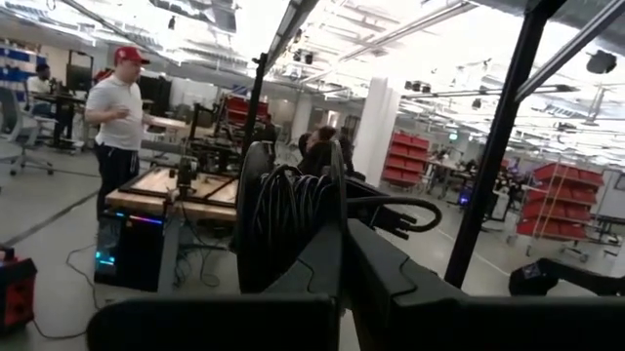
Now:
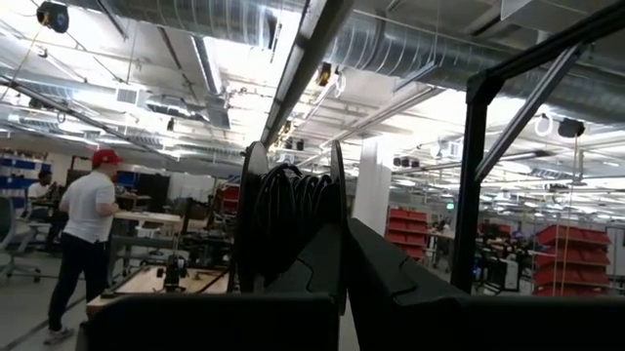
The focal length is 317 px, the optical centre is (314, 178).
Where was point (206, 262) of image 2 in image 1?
[214, 169]
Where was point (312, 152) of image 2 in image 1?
[321, 67]
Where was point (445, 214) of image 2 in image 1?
[447, 144]
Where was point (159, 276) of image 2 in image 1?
[171, 177]
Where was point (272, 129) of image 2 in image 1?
[284, 36]
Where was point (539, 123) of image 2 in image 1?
hidden
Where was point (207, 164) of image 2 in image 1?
[210, 71]
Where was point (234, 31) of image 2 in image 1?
out of view
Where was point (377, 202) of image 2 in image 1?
[382, 125]
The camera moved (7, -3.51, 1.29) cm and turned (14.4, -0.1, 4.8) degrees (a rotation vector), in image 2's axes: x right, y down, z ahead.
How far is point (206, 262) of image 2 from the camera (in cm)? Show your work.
In image 1: (214, 169)
Lens distortion: small
Corrected for the turn = (214, 169) rotated by (-14.4, 0.1, -4.8) degrees = (215, 259)
Disparity in x = 215 - 206 = 9 px, too small to triangulate
Estimated depth: about 286.8 cm
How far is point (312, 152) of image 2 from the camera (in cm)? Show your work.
In image 1: (321, 67)
Lens distortion: small
Corrected for the turn = (321, 67) rotated by (-14.4, 0.1, -4.8) degrees = (316, 151)
Disparity in x = 316 - 312 = 4 px, too small to triangulate
Estimated depth: about 587.4 cm
